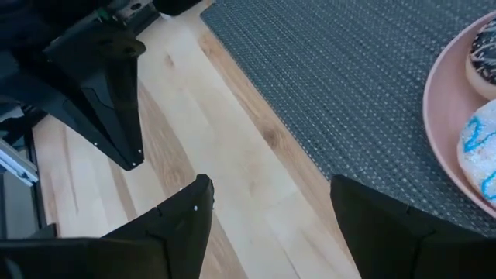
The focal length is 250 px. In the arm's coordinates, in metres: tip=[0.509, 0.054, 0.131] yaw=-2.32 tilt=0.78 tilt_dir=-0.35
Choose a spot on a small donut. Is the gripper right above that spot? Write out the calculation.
Small donut: at (481, 58)
Spot straight below the gripper: (314, 209)
Gap right in the picture ≈ 0.138 m
Gap up in the picture ≈ 0.105 m
Picture right, in the arm's axes = (cos(yaw), sin(yaw)) = (cos(-2.32), sin(-2.32)) = (-0.681, -0.732)
Picture up, in the arm's axes = (-sin(yaw), cos(yaw)) = (0.732, -0.681)
Move = gap right * picture right + gap up * picture up = 0.138 * (-0.681, -0.732) + 0.105 * (0.732, -0.681) = (-0.017, -0.173) m
Target = tip + move = (0.509, 0.054) + (-0.017, -0.173) = (0.492, -0.119) m
Length of the move = sqrt((-0.017)^2 + (-0.173)^2) = 0.174 m
Lined up (within 0.02 m)? 0.174 >= 0.02, so no
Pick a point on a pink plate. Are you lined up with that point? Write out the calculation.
Pink plate: at (452, 100)
Spot straight below the gripper: (314, 209)
Gap right in the picture ≈ 0.123 m
Gap up in the picture ≈ 0.085 m
Picture right, in the arm's axes = (cos(yaw), sin(yaw)) = (cos(-2.32), sin(-2.32)) = (-0.681, -0.732)
Picture up, in the arm's axes = (-sin(yaw), cos(yaw)) = (0.732, -0.681)
Move = gap right * picture right + gap up * picture up = 0.123 * (-0.681, -0.732) + 0.085 * (0.732, -0.681) = (-0.022, -0.148) m
Target = tip + move = (0.509, 0.054) + (-0.022, -0.148) = (0.487, -0.094) m
Length of the move = sqrt((-0.022)^2 + (-0.148)^2) = 0.150 m
Lined up (within 0.02 m)? 0.150 >= 0.02, so no
